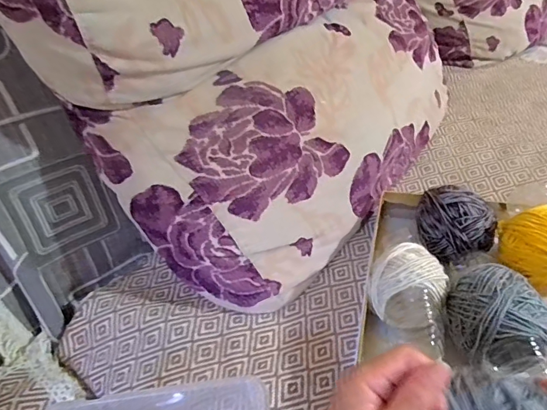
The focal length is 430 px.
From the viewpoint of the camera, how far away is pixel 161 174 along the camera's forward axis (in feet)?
1.62

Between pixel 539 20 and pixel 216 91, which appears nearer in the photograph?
pixel 216 91

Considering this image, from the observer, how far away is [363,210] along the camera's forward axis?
0.61m

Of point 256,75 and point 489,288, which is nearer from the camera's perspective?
point 489,288

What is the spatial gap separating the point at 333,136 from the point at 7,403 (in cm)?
46.6

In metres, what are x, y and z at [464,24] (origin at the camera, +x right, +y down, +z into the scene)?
(0.406, -0.381, 0.904)

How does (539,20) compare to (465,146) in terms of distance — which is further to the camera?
(539,20)

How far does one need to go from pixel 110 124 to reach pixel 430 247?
40.6 cm

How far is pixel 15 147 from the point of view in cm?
52.2

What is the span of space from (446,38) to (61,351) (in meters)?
0.91

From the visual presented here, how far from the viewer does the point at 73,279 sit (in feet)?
1.90

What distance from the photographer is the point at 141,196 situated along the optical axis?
49.6 cm

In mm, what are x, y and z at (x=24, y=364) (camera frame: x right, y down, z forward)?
(-278, 178, 500)

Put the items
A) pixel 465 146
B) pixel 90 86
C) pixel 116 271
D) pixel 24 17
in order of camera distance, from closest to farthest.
pixel 24 17
pixel 90 86
pixel 116 271
pixel 465 146

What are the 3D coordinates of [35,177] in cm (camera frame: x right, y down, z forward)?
(-28.5, -3.3, 54.2)

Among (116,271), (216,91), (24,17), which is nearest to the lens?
(24,17)

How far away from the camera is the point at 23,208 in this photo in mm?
532

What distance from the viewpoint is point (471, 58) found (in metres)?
0.93

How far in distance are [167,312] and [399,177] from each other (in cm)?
40.7

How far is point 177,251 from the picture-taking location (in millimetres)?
499

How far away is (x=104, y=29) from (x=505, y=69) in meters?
0.85

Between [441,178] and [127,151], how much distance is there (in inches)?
18.43

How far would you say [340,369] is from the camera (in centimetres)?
47.1
